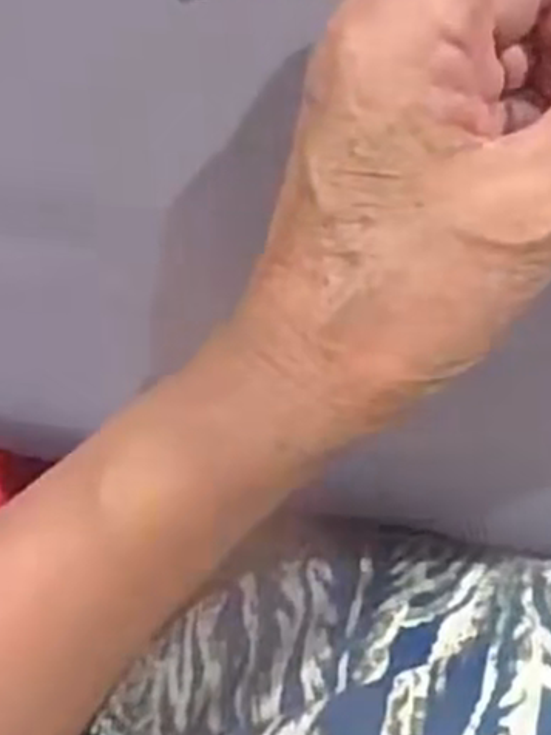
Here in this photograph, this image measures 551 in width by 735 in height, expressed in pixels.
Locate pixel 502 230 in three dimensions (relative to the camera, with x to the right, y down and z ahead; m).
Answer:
(0.045, -0.027, 0.206)

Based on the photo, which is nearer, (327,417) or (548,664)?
(327,417)

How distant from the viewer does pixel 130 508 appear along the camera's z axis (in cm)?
22.5

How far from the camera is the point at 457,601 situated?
27.6 centimetres

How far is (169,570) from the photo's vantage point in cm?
23.2

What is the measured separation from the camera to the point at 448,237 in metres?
0.206

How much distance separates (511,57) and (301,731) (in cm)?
17.0

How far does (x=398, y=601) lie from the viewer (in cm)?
28.3

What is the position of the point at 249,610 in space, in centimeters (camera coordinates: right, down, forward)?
(-0.8, 7.2, 31.3)

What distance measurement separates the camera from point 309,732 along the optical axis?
0.845ft

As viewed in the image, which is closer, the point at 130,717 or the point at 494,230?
the point at 494,230

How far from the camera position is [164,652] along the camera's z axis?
31.7 cm

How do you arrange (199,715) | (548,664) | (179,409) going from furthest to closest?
(199,715)
(548,664)
(179,409)

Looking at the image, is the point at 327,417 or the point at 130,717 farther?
the point at 130,717

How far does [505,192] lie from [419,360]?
0.123 feet

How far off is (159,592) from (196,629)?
88 millimetres

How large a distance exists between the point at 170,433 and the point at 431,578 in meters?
0.097

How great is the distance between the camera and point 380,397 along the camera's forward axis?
0.706 ft

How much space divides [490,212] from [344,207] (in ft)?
0.094

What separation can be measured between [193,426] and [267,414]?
17 millimetres

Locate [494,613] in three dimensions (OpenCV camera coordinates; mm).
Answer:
(57, 64, 270)

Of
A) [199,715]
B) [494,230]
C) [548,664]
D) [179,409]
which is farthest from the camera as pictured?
[199,715]

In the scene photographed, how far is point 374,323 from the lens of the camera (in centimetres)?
20.8
